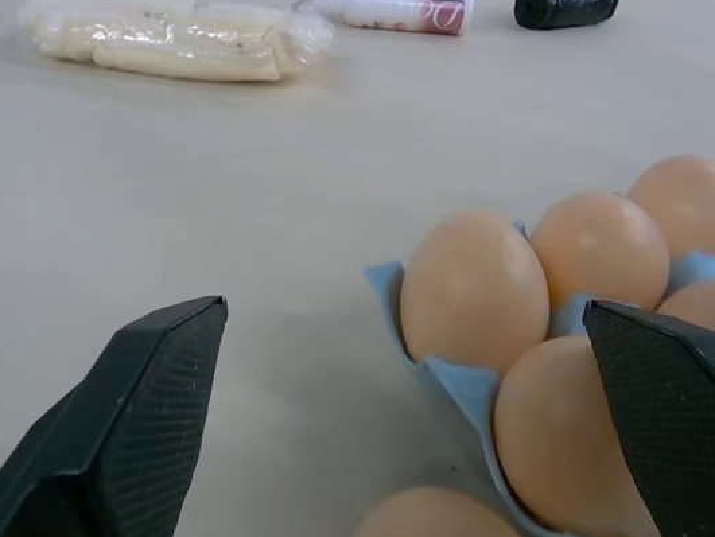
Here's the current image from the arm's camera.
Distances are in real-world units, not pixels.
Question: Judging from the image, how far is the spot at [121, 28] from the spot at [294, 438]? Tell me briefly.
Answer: Straight line: 30.1cm.

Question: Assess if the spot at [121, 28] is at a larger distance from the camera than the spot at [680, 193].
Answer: yes

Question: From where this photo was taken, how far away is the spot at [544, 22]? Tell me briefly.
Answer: About 49.3cm from the camera.

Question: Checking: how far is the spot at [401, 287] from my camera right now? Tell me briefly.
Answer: Approximately 14.5cm.

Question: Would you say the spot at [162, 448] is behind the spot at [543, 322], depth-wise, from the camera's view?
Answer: no

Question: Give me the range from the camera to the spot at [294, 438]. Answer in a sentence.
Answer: Its depth is about 13.7cm.

